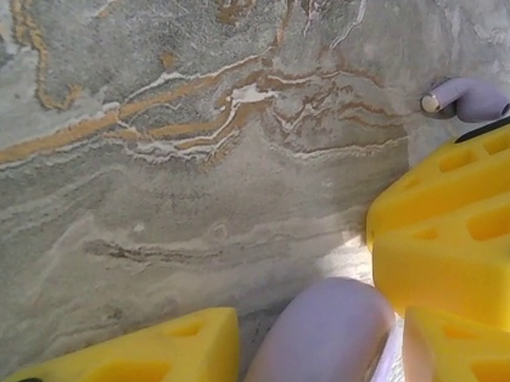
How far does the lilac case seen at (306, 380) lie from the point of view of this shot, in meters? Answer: approx. 0.080 m
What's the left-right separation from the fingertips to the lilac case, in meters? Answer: left by 0.002 m
